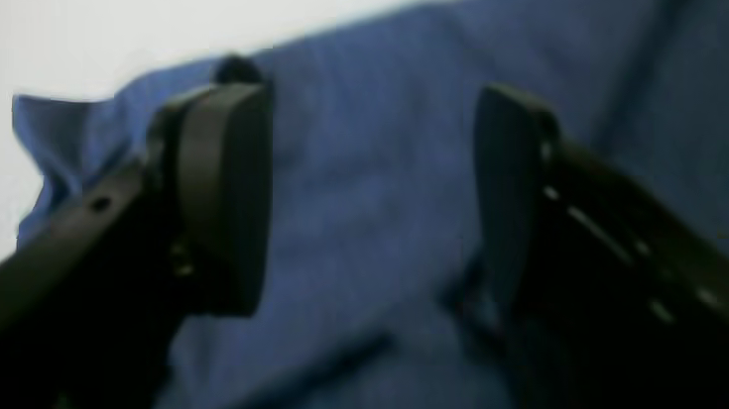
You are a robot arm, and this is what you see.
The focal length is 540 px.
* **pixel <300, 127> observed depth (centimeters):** 27
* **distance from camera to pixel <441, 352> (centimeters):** 20
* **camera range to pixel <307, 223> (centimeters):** 25
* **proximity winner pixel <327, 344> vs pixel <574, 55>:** pixel <574, 55>
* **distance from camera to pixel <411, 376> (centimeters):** 21
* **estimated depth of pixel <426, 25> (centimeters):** 23
